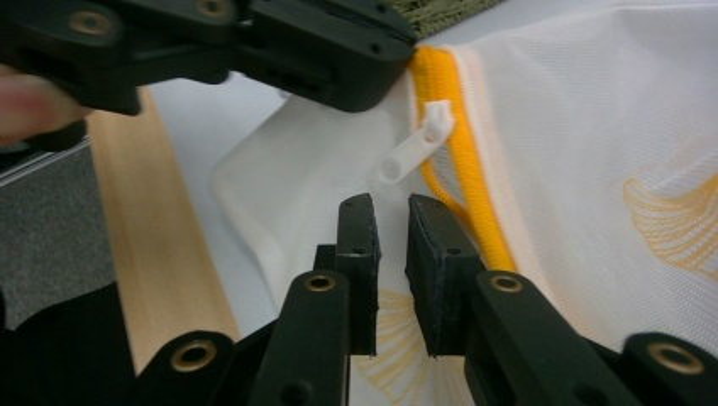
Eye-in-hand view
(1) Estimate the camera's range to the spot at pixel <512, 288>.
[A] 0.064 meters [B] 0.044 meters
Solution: [A]
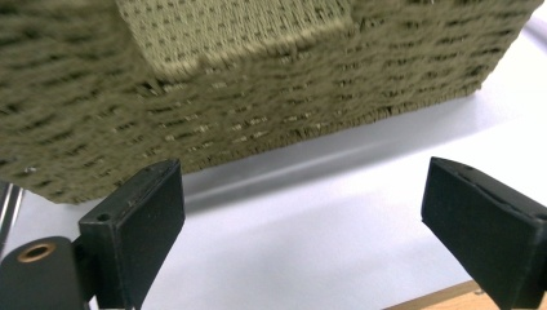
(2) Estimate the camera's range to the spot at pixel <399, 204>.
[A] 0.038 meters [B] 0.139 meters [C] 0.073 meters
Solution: [B]
